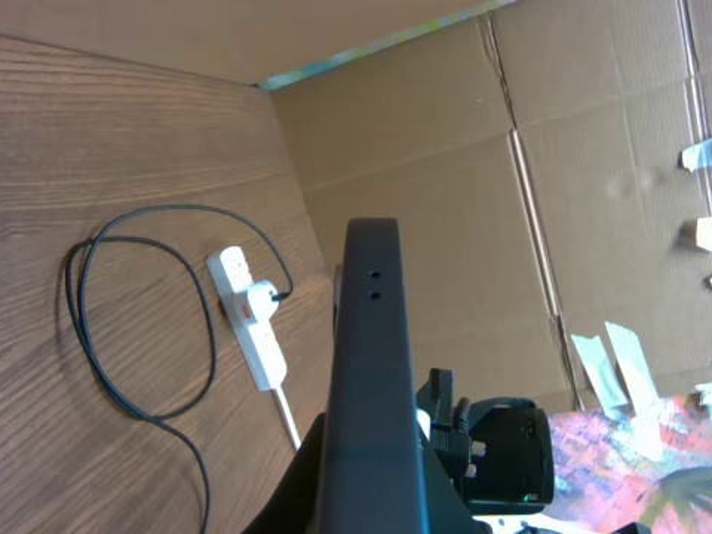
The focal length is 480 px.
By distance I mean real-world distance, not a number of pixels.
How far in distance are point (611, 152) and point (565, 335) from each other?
0.364 metres

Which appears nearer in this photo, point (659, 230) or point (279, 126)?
point (659, 230)

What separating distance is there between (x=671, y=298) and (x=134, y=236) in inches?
36.18

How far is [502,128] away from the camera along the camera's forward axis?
884 millimetres

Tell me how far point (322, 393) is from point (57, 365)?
20.42 inches

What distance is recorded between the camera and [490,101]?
34.59 inches

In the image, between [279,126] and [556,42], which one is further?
[279,126]

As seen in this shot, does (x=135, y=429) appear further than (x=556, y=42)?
No

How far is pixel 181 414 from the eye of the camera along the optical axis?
21.15 inches

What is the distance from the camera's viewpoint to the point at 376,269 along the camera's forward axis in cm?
10.9

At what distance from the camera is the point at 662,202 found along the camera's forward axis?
0.850 metres

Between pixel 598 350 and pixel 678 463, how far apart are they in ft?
1.018

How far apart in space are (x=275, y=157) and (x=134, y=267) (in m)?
0.462

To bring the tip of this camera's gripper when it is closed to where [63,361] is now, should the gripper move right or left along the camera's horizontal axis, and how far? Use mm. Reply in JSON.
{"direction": "left", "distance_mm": 254}

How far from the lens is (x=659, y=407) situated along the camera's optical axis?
3.112 ft

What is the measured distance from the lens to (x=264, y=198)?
84.7 cm

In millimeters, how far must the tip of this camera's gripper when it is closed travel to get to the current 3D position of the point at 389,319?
24

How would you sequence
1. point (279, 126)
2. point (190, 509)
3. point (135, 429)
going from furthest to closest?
point (279, 126) → point (190, 509) → point (135, 429)

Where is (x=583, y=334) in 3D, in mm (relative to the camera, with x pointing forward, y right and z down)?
(944, 456, 135)

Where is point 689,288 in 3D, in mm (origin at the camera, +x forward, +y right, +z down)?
(876, 628, 41)

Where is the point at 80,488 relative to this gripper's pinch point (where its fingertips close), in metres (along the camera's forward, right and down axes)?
(0.312, -0.232, 0.151)

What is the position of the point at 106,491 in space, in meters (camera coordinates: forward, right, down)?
(0.428, -0.219, 0.198)

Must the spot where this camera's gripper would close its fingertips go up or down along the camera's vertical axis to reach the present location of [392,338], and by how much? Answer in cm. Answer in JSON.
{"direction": "up", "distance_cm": 2.0}

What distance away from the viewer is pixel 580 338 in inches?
37.32

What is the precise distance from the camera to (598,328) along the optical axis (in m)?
0.934

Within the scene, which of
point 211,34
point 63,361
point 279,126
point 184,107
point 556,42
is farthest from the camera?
point 279,126

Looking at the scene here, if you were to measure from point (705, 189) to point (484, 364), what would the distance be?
1.721ft
